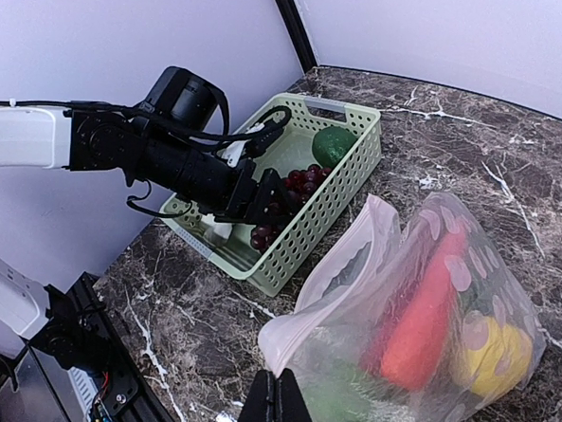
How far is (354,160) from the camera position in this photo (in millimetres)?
412

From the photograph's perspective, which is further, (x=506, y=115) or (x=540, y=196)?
(x=506, y=115)

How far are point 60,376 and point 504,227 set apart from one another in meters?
0.722

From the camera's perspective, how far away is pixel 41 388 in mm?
417

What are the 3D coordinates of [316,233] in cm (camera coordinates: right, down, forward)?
(4.4, 2.8, 40.5)

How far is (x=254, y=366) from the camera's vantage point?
13.79 inches

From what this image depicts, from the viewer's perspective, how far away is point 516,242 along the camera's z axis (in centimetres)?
32.3

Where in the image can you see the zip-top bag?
(425, 303)

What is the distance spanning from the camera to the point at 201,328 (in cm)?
40.6

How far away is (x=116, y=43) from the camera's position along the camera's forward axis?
46.2cm

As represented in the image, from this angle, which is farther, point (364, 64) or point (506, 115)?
point (364, 64)

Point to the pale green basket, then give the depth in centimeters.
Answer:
[339, 203], 42.5 centimeters

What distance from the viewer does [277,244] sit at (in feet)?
1.133

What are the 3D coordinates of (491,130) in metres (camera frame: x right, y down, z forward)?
(0.339, -0.131, 0.437)

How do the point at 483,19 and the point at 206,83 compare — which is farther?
the point at 483,19

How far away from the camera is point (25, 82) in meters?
0.375

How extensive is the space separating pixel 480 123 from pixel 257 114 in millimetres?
377

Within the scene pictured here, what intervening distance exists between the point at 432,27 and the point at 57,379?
92.2 centimetres

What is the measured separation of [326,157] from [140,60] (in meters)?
0.378

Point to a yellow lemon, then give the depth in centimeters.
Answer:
[496, 354], 18.3 centimeters
